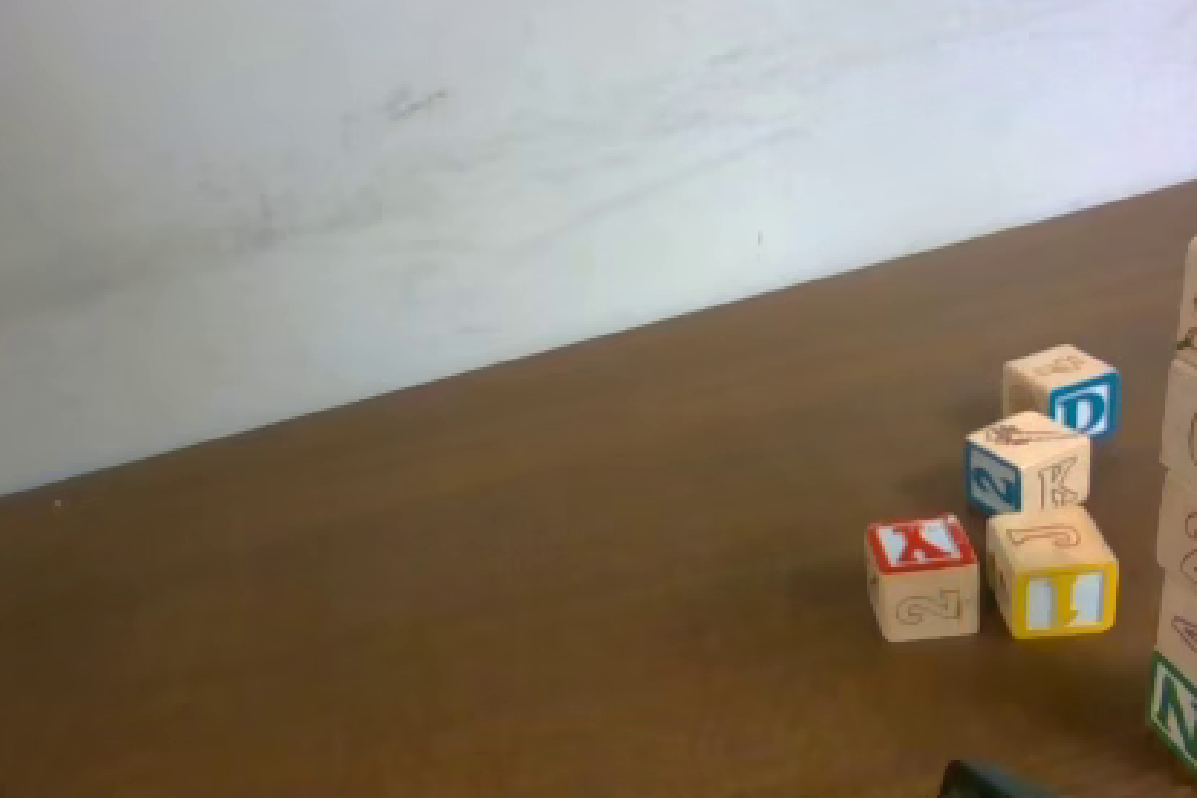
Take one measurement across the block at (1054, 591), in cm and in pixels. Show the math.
Physical span: about 4.1 cm
Opposite edges: (1046, 512), (1060, 636)
Span in the image = sqrt((1060 - 1046)^2 + (636 - 512)^2) = 125 px
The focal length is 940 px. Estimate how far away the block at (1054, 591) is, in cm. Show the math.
Distance from the camera = focal length * physical span / span in the image = 940 * 4.1 / 125 = 30.8 cm
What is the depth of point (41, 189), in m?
0.582
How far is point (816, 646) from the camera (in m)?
0.337
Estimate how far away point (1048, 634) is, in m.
0.310
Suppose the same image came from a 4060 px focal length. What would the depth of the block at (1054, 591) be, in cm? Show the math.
Distance from the camera = focal length * physical span / span in the image = 4060 * 4.1 / 125 = 133.2 cm
